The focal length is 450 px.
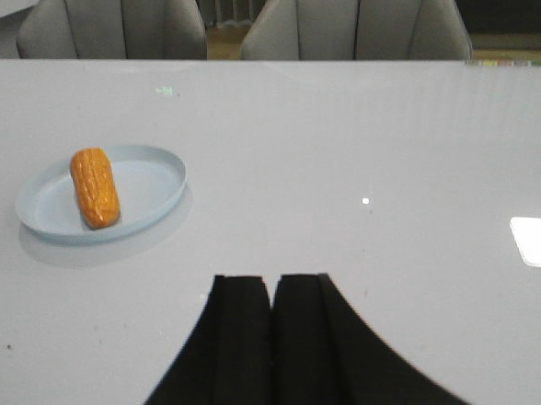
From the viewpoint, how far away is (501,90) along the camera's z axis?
2.391ft

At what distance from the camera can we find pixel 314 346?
0.092 meters

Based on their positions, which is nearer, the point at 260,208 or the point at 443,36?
the point at 260,208

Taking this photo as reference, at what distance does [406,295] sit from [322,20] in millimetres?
769

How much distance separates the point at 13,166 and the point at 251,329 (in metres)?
0.610

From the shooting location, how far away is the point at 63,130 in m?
0.680

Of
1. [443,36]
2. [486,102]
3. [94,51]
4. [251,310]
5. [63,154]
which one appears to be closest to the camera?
[251,310]

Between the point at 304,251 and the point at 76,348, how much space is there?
0.689 feet

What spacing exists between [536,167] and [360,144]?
206 millimetres

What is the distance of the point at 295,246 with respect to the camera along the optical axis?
44.3 cm

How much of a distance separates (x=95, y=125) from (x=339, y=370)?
0.685 m

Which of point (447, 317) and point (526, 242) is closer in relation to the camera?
point (447, 317)

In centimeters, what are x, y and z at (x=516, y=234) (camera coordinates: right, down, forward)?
(23.7, 3.1, 44.4)

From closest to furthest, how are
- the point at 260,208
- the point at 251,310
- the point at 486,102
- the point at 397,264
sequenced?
the point at 251,310 < the point at 397,264 < the point at 260,208 < the point at 486,102

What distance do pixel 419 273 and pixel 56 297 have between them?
0.321 m

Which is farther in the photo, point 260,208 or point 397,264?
point 260,208

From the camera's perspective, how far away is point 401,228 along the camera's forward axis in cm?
45.8

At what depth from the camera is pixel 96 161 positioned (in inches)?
20.38

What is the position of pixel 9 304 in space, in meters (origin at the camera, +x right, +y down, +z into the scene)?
(-0.227, 0.089, 0.398)

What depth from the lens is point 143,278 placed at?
0.417 meters

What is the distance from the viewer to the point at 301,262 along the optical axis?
0.425m

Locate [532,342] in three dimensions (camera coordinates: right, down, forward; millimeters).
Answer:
(195, 104, 347)

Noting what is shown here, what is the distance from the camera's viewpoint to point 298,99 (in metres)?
0.737
